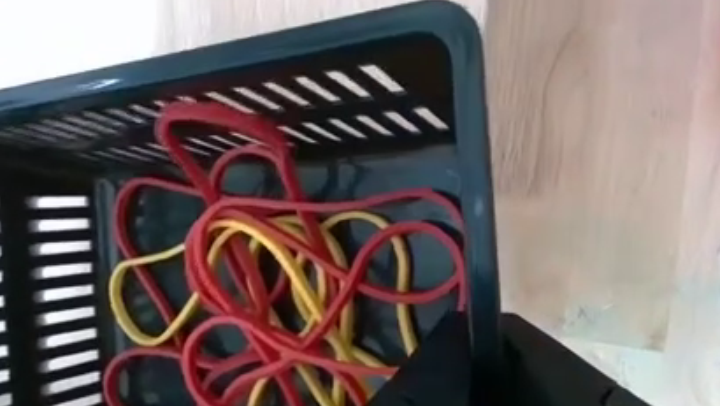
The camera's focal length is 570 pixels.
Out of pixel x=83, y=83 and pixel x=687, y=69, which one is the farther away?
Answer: Pixel x=687, y=69
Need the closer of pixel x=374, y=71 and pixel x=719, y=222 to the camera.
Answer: Pixel x=374, y=71
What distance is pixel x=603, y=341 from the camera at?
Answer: 26.0 cm
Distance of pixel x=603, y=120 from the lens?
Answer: 26.4 cm
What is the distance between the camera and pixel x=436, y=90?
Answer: 12.1 cm
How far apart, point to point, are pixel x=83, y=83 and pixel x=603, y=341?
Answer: 23.8 cm
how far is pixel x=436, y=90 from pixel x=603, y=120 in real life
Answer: 17.6 cm
